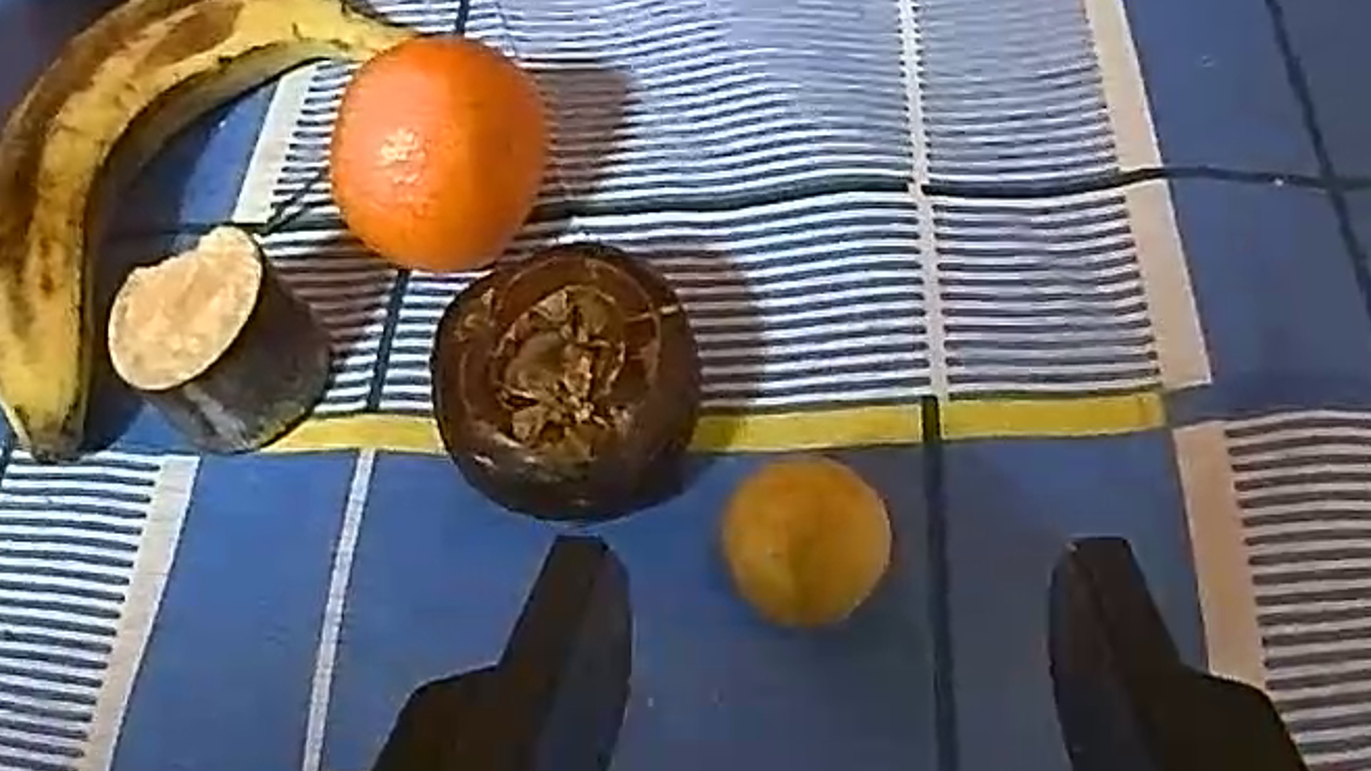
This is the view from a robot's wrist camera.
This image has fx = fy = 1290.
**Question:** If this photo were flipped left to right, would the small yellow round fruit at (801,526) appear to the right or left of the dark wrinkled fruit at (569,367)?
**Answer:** left

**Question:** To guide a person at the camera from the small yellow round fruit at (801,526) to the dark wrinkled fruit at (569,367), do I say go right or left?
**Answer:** left

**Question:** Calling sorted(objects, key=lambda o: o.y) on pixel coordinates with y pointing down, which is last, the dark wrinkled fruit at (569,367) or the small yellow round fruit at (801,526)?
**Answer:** the small yellow round fruit

